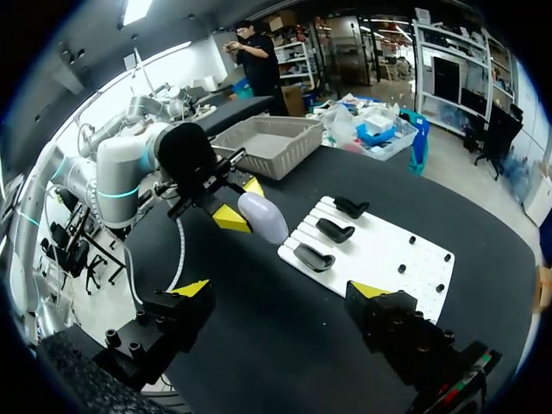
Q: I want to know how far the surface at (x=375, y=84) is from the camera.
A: 3.539 metres.
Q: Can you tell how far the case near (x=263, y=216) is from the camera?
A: 0.155 metres.
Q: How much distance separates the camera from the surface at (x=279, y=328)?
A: 0.237 metres.
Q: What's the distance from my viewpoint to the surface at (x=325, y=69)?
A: 2.475 metres.
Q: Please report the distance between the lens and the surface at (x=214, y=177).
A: 0.220 metres.
